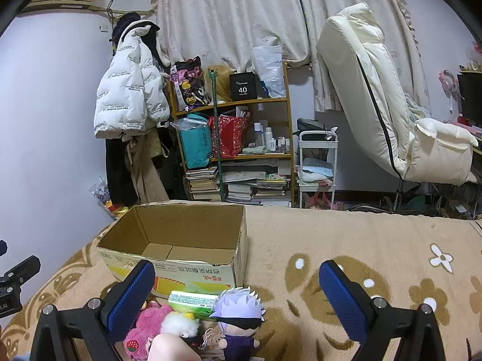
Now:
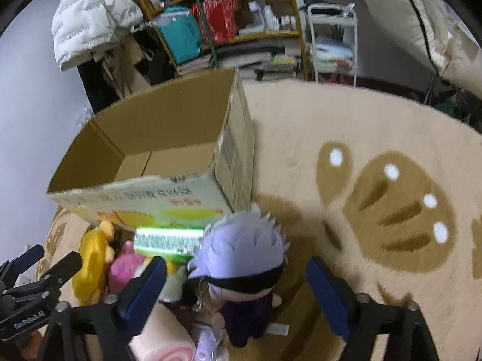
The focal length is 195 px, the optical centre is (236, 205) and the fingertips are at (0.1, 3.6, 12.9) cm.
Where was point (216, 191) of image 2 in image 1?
[231, 275]
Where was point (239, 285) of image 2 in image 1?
[237, 323]
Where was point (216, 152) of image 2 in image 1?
[234, 255]
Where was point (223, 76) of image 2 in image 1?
[237, 210]
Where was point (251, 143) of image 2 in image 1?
[245, 253]
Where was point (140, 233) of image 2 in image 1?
[174, 293]
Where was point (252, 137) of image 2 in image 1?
[246, 249]
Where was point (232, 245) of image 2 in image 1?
[235, 301]
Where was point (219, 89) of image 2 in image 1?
[234, 219]
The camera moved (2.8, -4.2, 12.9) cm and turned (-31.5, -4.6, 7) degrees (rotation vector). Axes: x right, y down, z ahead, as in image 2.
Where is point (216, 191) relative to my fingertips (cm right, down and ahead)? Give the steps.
Match in image 1: (231, 275)
Lens distortion: small
Without the rotation = (231, 275) rotated by (31.5, 4.6, -7) degrees = (249, 164)
Shift in x = 249 - 216 = 33 px
Pixels from centre = 249 - 236 = 13 px
Depth = (focal length * move right - pixels from centre * move ahead) / shift = (195 * 2.8 - 13 * 12.9) / 33 = (546 - 167.7) / 33 = 378.3 / 33 = 11.5 cm
Right of the camera = (x - centre x) * depth / focal length = (216 - 236) * 11.5 / 195 = -1.2 cm
Down from the camera = (y - centre y) * depth / focal length = (191 - 205) * 11.5 / 195 = -0.8 cm
From the fingertips = (right, down, depth) - fingertips = (-1.2, -0.8, 11.5) - (0.1, 3.6, 12.9) = (-1.3, -4.4, -1.4) cm
Would the fingertips close on that exact spot? no
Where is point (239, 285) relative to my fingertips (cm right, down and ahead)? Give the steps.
Match in image 1: (237, 323)
Lens distortion: too large to triangulate
Estimated depth: about 12.7 cm
Right of the camera: about 0.2 cm
Down from the camera: about 5.5 cm
From the fingertips = (right, down, depth) - fingertips = (0.2, 5.5, 12.7) - (0.1, 3.6, 12.9) = (0.1, 1.9, -0.2) cm
Would the fingertips close on that exact spot? maybe
